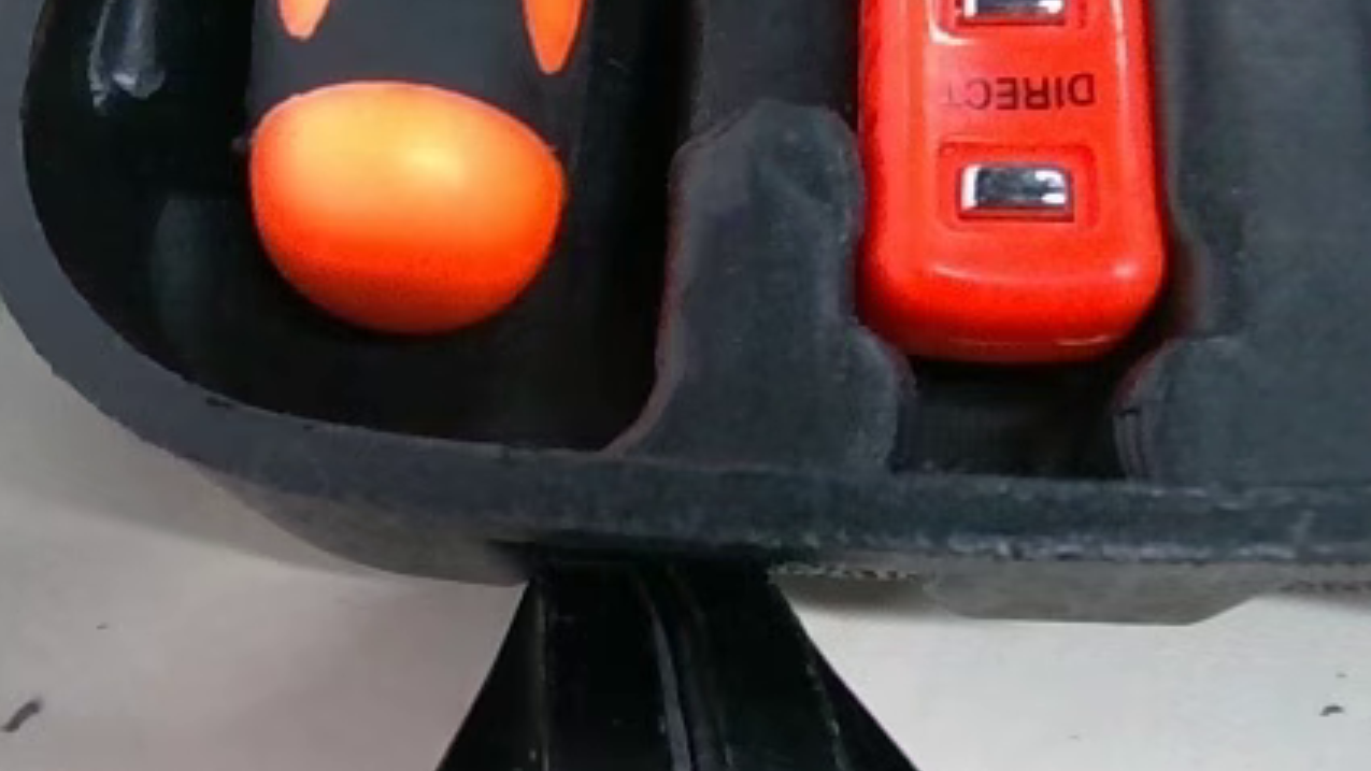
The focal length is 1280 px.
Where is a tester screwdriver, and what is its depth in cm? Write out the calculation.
Location: (1004, 43)
Edge pixels: (859, 51), (1149, 46)
Apparent size = sqrt((1149 - 859)^2 + (51 - 46)^2) = 290 px
Physical size ≈ 2.2 cm
Distance = focal length * physical size / apparent size = 1280 * 2.2 / 290 = 9.7 cm
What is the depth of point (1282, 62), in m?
0.092
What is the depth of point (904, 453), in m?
0.090
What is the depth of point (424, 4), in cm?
9.6
